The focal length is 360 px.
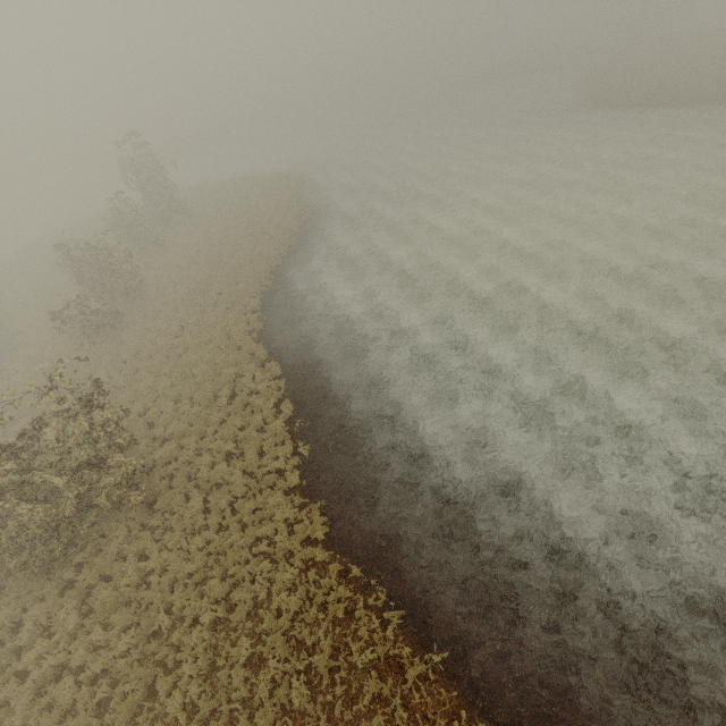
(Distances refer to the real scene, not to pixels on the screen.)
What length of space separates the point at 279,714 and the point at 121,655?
495cm

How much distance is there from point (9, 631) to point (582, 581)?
16967 mm

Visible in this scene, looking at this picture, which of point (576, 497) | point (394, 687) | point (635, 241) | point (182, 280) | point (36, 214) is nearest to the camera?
point (394, 687)

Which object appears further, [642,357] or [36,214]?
[36,214]

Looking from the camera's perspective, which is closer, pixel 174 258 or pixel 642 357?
pixel 642 357

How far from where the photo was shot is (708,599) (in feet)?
29.1

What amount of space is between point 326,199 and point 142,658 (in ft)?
111

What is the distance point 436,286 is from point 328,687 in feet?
58.8

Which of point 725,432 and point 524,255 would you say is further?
point 524,255

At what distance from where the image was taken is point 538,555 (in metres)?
10.2

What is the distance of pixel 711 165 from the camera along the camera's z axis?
2566 cm

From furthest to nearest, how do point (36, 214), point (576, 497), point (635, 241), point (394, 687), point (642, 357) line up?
point (36, 214), point (635, 241), point (642, 357), point (576, 497), point (394, 687)

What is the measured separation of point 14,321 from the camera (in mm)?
25891

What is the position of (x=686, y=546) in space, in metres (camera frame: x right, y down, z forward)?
(8.69, 4.92, 9.74)

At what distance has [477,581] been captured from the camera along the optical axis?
392 inches

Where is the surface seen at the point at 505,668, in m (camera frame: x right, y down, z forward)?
(3.36, 7.22, 8.57)

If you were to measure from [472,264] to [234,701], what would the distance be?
21641 millimetres

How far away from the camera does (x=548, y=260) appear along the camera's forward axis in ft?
68.7

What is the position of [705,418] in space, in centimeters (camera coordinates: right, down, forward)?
(1160, 187, 1231)

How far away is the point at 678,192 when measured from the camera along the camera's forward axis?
2384 cm

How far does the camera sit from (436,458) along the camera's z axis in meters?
12.9

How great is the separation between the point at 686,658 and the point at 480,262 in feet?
61.6

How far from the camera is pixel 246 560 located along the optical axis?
11.4m
